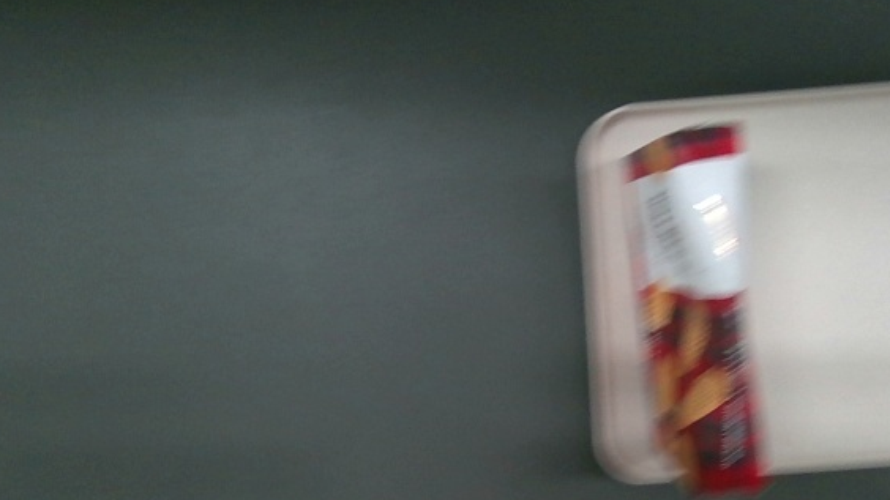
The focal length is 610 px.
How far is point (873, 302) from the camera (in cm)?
43.6
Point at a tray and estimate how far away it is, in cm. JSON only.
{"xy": [876, 265], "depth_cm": 43.2}
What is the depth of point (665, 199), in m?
0.358
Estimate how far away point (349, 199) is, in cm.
43.5
